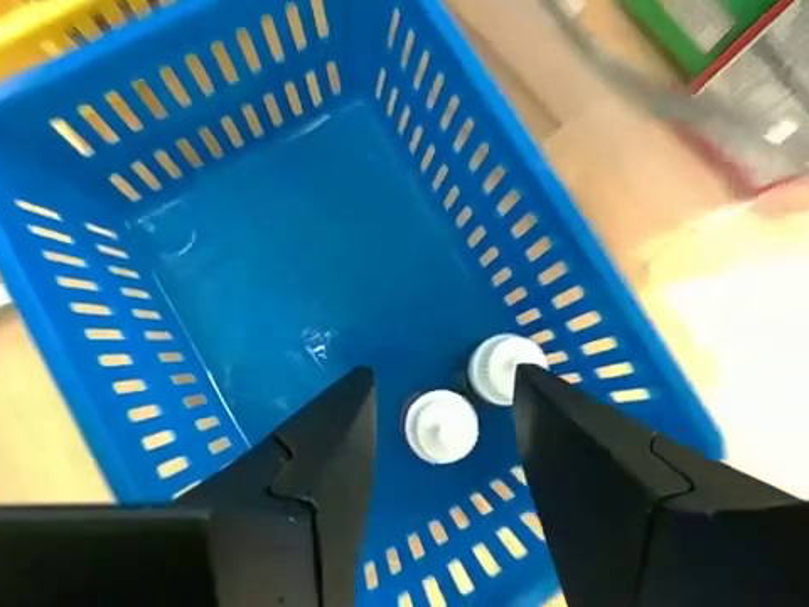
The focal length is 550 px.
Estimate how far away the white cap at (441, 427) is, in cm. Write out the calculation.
True size ~ 1.7 cm
Edges: (441, 390), (441, 462)
Size in pixels = 462 - 390 = 72 px
Distance = focal length * true size / size in pixels = 550 * 1.7 / 72 = 13.0 cm
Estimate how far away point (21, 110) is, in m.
0.121
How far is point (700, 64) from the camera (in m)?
0.175
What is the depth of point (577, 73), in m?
0.189
